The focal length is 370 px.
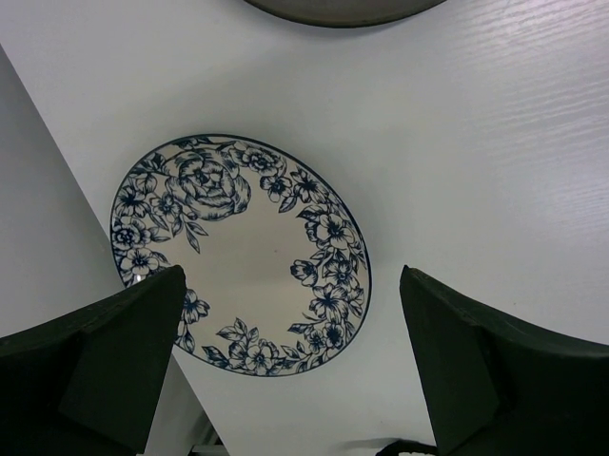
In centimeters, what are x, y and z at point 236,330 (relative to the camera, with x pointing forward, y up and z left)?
(34.0, -9.3, 6.6)

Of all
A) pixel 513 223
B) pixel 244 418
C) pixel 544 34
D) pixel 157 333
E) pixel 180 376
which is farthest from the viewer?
pixel 180 376

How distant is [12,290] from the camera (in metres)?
0.329

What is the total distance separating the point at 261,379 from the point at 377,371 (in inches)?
4.66

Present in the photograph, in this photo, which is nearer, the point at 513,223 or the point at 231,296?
the point at 513,223

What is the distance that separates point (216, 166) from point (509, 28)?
203 millimetres

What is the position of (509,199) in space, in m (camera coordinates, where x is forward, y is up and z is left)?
(0.244, 0.019, -0.132)

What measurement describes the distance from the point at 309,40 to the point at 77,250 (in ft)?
1.008

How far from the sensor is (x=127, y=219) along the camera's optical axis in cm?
30.3

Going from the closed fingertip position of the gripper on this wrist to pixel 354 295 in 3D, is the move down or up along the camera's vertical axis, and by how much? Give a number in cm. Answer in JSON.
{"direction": "down", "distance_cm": 3.3}

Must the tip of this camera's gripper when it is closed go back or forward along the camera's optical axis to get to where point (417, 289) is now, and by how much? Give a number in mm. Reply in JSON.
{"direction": "back", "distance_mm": 22}

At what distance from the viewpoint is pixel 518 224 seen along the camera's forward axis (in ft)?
0.817

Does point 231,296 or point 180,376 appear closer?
point 231,296

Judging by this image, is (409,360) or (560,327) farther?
(409,360)

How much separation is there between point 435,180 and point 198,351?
25.7cm

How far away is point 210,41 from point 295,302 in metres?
0.205

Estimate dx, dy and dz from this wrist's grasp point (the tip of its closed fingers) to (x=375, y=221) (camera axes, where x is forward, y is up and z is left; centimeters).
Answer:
(12.4, 2.3, -5.6)

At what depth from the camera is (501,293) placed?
0.893ft

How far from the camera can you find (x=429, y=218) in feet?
0.860

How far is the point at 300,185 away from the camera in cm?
26.1

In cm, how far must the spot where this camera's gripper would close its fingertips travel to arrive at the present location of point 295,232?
13.5

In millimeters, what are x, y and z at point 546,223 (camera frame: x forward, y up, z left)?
(244, 3, -158)

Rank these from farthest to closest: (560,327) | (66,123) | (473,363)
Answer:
1. (66,123)
2. (560,327)
3. (473,363)

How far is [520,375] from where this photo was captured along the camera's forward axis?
0.219 ft

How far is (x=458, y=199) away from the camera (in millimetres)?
252

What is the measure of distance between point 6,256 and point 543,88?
0.432m

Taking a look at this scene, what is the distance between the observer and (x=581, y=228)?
0.788ft
